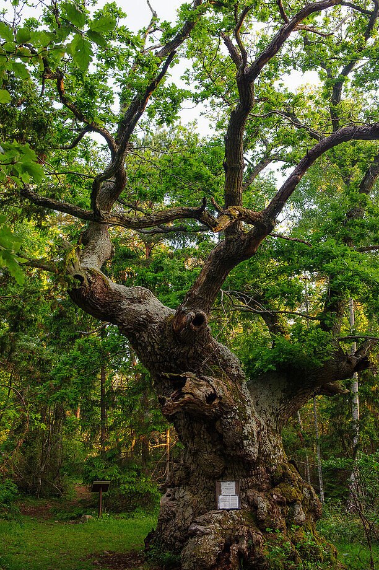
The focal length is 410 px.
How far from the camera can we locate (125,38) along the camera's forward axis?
21.9ft

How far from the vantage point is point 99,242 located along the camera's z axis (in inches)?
295

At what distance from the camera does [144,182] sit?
8.83m

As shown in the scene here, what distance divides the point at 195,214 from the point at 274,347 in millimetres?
3123

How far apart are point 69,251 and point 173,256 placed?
5068mm

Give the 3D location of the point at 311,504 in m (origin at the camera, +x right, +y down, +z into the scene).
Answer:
(2.21, 3.97, 7.31)

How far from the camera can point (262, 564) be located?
6031 mm

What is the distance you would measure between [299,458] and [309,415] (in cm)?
174

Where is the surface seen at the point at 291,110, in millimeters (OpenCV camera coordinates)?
(2287, -3884, 9056)

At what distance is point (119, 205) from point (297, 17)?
9631mm

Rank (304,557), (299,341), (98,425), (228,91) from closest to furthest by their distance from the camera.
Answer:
(304,557)
(299,341)
(228,91)
(98,425)

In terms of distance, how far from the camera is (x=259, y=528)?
6383mm

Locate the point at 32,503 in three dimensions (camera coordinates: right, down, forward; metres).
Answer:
(-5.24, 7.30, 13.82)

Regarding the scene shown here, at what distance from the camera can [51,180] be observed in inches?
315

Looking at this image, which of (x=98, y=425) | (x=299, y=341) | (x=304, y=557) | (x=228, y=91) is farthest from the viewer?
(x=98, y=425)

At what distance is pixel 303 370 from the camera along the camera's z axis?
8.09 m

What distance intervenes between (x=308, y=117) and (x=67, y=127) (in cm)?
496

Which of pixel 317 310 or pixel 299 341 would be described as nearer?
pixel 299 341

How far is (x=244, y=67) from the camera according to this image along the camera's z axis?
5894 mm

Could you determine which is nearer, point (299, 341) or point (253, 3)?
point (253, 3)

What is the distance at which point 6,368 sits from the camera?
5.86 m

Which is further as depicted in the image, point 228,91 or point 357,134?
point 228,91

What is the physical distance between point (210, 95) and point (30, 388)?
9.39 m
